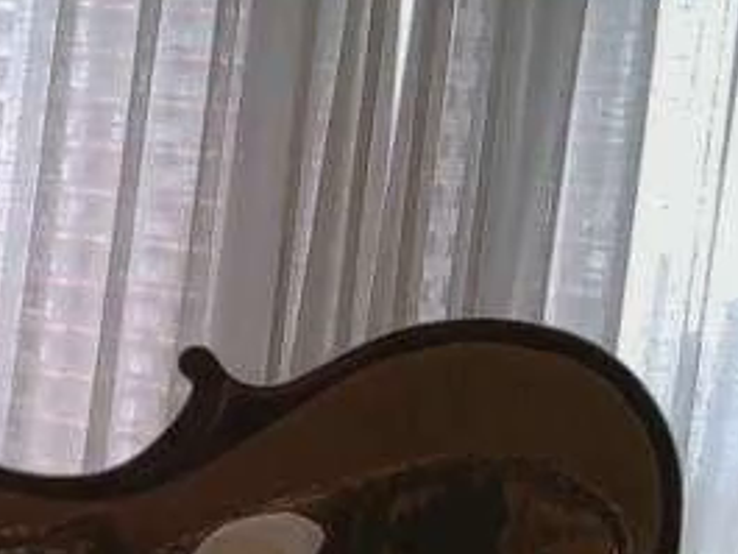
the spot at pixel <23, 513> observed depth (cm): 175.6
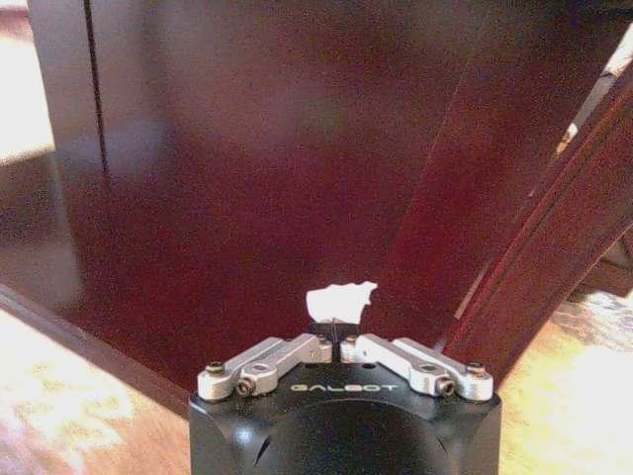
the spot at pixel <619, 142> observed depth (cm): 27.6
